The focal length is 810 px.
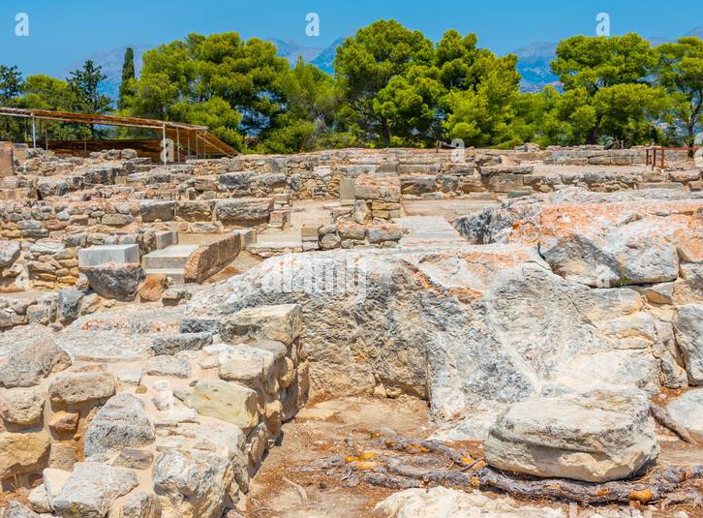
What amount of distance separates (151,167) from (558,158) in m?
10.5

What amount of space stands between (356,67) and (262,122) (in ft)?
16.3

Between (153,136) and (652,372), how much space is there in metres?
28.2

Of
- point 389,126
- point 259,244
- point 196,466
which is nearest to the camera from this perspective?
point 196,466

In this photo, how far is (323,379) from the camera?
19.8ft

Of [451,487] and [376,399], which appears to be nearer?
[451,487]

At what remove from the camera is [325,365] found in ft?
19.8

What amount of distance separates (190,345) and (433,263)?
1807 millimetres

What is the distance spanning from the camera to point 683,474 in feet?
13.5

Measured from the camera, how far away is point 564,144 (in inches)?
1437

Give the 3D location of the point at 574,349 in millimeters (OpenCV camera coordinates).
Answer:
(1489, 606, 5463)

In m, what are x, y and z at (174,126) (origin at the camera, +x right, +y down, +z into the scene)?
(-5.19, -3.87, 23.91)

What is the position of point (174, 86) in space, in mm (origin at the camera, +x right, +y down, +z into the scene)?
(-7699, -7458, 35586)

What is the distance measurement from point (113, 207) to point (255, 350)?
24.4ft

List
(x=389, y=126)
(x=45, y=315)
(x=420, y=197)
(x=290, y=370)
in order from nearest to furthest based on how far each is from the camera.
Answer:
1. (x=290, y=370)
2. (x=45, y=315)
3. (x=420, y=197)
4. (x=389, y=126)

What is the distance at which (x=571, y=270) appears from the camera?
5.69 meters

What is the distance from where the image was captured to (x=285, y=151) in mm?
34423

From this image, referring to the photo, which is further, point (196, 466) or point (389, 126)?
point (389, 126)

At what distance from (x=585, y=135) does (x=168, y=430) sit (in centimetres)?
3527

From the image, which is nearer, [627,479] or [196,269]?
[627,479]

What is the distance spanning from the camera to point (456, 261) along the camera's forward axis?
580 cm

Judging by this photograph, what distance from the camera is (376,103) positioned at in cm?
3549

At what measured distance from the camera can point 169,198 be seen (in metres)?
14.8
